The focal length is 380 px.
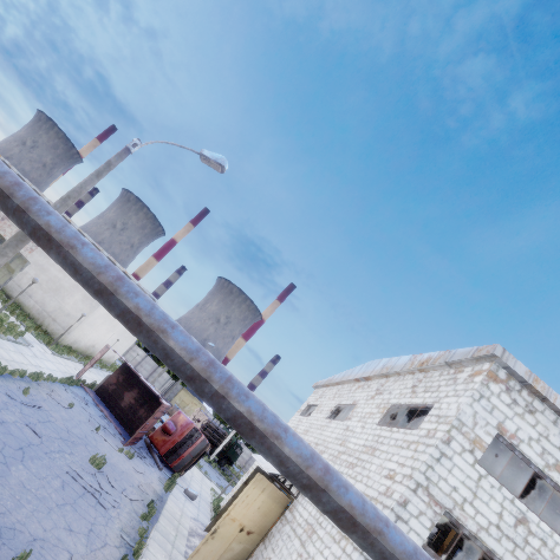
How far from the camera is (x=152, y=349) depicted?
209 inches

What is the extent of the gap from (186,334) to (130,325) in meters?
0.82

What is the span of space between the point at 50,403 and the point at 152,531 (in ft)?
24.9

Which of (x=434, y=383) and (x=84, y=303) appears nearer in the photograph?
(x=434, y=383)

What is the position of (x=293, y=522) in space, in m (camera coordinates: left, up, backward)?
(-0.48, -8.85, -12.95)

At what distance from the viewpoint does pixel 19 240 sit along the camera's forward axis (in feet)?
31.6

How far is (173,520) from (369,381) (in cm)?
1137

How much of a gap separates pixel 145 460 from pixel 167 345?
62.3 feet

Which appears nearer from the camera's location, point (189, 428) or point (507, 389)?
point (507, 389)

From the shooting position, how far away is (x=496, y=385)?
10.8 meters

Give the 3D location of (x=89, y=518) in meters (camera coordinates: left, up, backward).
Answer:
(5.71, -7.14, -10.14)

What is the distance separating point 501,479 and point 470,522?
34.0 ft

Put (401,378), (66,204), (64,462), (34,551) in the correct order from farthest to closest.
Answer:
(401,378), (64,462), (66,204), (34,551)

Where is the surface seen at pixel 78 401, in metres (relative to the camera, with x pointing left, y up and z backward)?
(11.45, -6.92, -19.87)

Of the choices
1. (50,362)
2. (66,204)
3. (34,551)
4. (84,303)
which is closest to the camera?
(34,551)

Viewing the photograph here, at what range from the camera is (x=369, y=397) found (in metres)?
17.1

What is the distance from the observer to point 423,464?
9.70 metres

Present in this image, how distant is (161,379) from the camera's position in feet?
195

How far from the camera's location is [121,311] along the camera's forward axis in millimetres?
5308

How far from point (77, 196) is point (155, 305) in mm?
6786

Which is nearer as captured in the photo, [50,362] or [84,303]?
[50,362]

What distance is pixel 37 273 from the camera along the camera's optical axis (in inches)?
1172

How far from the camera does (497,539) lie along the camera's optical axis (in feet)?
31.0
